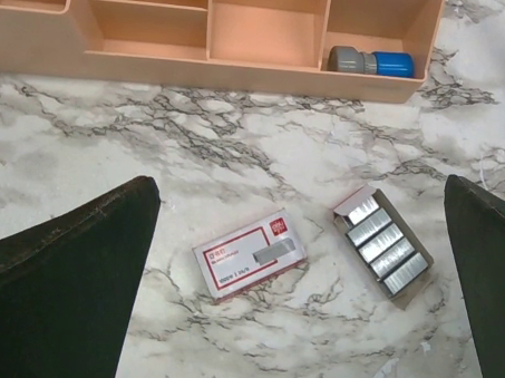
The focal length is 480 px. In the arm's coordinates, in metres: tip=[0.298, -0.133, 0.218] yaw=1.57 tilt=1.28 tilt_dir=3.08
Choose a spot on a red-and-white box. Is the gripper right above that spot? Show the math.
Red-and-white box: pixel (258, 251)
Spot straight below the gripper: (251, 265)
Error right in the picture ≈ 0.004 m
Error up in the picture ≈ 0.009 m
Picture right, in the arm's axes = (cos(yaw), sin(yaw)) = (cos(1.57), sin(1.57)) = (0.001, 1.000)
Picture up, in the arm's axes = (-sin(yaw), cos(yaw)) = (-1.000, 0.001)
Move = error right × picture right + error up × picture up = 0.004 × (0.001, 1.000) + 0.009 × (-1.000, 0.001) = (-0.009, 0.004) m
Target = tip + move = (0.298, -0.133) + (-0.009, 0.004) = (0.289, -0.129) m
Length of the move = √((-0.009)² + 0.004²) = 0.010 m
Lined up (within 0.02 m)? 0.010 < 0.02, so yes
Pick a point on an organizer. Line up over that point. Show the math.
Organizer: pixel (182, 11)
Spot straight below the gripper: (251, 265)
Error right in the picture ≈ -0.059 m
Error up in the picture ≈ 0.161 m
Picture right, in the arm's axes = (cos(yaw), sin(yaw)) = (cos(1.57), sin(1.57)) = (0.001, 1.000)
Picture up, in the arm's axes = (-sin(yaw), cos(yaw)) = (-1.000, 0.001)
Move = error right × picture right + error up × picture up = -0.059 × (0.001, 1.000) + 0.161 × (-1.000, 0.001) = (-0.161, -0.059) m
Target = tip + move = (0.298, -0.133) + (-0.161, -0.059) = (0.137, -0.192) m
Length of the move = √((-0.161)² + (-0.059)²) = 0.171 m
Lined up before the move (within 0.02 m)? 0.171 ≥ 0.02, so no
